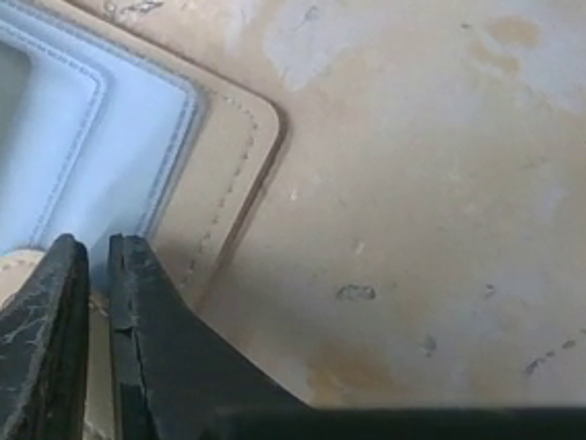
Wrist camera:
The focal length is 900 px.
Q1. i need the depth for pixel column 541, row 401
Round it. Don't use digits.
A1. Fourteen centimetres

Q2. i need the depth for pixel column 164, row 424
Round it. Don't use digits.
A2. Eight centimetres

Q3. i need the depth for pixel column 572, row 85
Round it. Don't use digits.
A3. Thirteen centimetres

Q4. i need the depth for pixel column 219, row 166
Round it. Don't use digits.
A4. Fifteen centimetres

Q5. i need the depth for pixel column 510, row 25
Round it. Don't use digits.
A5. Fourteen centimetres

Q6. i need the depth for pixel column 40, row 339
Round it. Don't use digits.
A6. Ten centimetres

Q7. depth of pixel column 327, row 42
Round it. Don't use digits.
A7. Fourteen centimetres

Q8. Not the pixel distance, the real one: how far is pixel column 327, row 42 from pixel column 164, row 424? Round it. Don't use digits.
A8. Eight centimetres

